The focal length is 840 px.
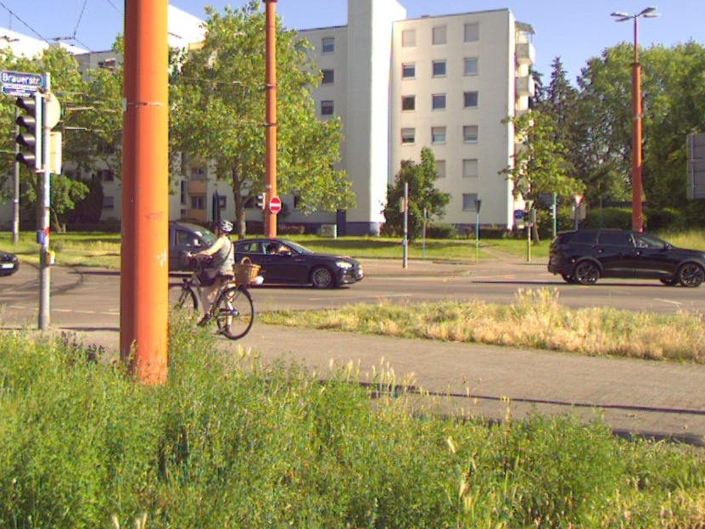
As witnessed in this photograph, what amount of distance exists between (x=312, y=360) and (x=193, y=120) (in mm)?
43464

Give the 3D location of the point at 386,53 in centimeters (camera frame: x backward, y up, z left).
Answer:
(-7496, 1786, -283)

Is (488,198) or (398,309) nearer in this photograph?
(398,309)

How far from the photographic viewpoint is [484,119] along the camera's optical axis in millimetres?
72915

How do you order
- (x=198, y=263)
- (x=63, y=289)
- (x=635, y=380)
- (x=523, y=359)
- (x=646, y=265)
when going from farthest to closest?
(x=646, y=265) → (x=63, y=289) → (x=198, y=263) → (x=523, y=359) → (x=635, y=380)

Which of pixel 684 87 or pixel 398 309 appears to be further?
pixel 684 87

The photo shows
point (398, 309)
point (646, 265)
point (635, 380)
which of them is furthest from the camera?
point (646, 265)

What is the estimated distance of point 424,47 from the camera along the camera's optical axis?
243 ft

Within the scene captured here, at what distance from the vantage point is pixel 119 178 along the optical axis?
24.1ft

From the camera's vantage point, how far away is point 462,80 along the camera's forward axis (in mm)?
73318

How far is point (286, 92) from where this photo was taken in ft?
206

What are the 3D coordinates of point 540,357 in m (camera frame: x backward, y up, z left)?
(-10.20, -1.01, -2.07)

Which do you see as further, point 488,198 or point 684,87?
point 684,87

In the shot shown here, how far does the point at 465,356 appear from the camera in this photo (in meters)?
10.1

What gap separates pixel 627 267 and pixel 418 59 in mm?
50306

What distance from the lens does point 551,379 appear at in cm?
882

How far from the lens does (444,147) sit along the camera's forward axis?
74.0 metres

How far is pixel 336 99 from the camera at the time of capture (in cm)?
7655

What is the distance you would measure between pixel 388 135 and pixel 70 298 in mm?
60031

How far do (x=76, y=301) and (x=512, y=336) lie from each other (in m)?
8.95

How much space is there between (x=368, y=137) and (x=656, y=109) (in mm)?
28982

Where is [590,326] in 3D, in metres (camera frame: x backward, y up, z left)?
(-12.12, -0.77, -3.09)

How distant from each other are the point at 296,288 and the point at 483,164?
55128 mm
